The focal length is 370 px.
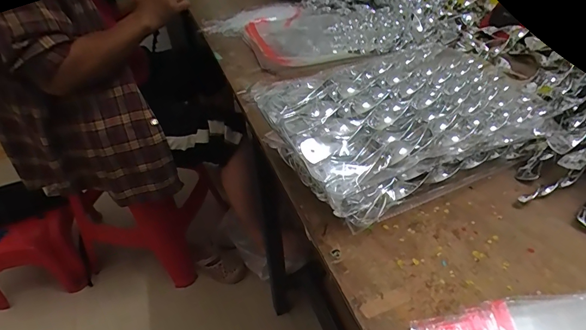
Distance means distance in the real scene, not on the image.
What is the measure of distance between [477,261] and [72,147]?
0.835m

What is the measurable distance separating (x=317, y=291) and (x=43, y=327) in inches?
35.44

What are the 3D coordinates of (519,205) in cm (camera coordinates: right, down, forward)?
(25.8, 4.6, 42.3)

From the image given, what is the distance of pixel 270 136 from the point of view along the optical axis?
0.492 metres

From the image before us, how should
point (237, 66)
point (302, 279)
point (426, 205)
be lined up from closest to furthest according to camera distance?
point (426, 205)
point (237, 66)
point (302, 279)

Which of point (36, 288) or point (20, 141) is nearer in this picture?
point (20, 141)

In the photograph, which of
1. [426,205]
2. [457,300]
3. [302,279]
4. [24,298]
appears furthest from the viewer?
[24,298]

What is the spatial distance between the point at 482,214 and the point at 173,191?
68.9cm

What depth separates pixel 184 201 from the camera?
3.758ft

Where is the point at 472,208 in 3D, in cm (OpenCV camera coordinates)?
(20.5, 4.9, 42.3)

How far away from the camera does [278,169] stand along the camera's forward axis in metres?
0.486

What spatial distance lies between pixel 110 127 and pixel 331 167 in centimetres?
60.3

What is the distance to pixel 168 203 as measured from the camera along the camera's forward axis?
41.64 inches

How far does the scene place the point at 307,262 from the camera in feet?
3.302

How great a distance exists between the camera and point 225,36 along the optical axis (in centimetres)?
87.4

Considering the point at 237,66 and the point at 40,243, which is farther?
the point at 40,243

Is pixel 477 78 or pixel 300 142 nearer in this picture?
pixel 300 142

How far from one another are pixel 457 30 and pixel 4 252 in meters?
1.286

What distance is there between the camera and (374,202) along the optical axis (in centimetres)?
39.2

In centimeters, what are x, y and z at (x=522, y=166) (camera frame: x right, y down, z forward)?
(28.6, 0.2, 46.3)

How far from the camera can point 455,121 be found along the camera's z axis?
40.8 centimetres

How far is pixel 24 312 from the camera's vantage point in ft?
3.875

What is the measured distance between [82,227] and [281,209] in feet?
2.047
